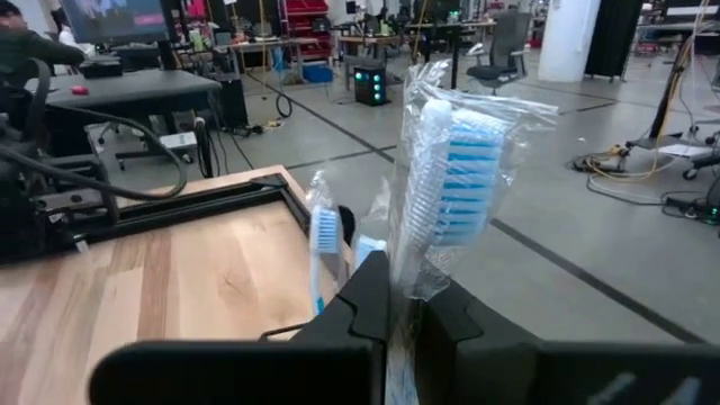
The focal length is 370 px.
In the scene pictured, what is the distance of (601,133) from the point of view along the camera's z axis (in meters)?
3.536

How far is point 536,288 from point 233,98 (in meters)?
3.294

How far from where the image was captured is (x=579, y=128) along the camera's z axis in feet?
12.048

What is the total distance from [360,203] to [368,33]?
3729mm

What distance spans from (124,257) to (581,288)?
177.0 cm

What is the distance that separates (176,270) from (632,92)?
6.095 meters

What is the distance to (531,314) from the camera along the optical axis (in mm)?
1517

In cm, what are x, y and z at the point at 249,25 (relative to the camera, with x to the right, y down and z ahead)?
(-166.2, -265.6, 543.8)

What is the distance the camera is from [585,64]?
5.407 meters

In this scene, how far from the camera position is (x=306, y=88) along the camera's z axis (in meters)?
5.941

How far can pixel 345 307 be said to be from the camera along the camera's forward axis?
0.070m

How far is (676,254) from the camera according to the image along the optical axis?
1.836 m

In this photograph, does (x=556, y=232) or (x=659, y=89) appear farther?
(x=659, y=89)

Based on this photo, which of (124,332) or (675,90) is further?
(675,90)

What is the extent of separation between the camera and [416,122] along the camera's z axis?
7.1cm

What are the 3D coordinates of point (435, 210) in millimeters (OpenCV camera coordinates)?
(14, 1, 69)

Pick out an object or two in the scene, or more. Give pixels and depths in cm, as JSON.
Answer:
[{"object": "wrapped toothbrush", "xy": [450, 181], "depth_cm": 6.7}]

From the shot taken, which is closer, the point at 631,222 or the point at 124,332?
the point at 124,332
